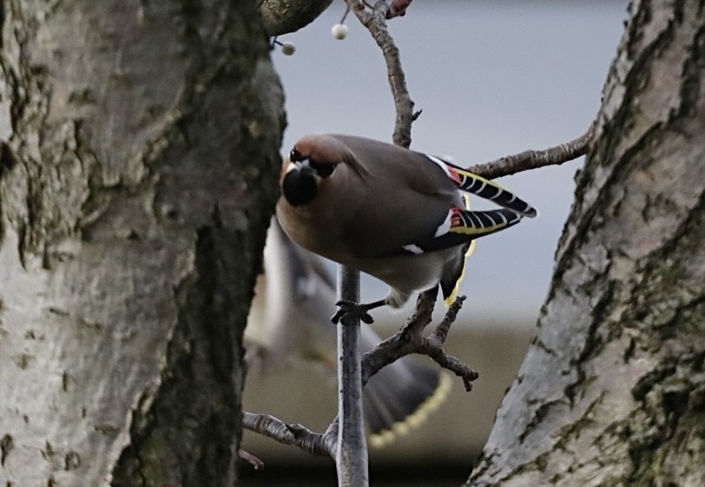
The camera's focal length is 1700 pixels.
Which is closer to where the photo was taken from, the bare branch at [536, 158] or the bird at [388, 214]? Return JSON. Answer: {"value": "bare branch"}
